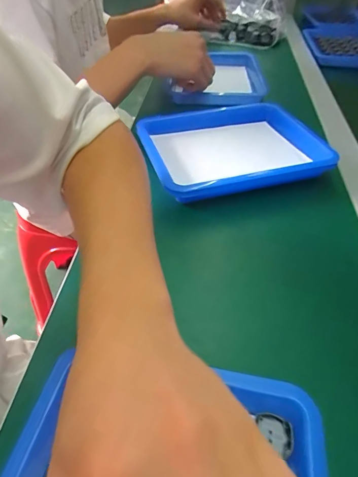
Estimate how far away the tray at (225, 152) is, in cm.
46.5
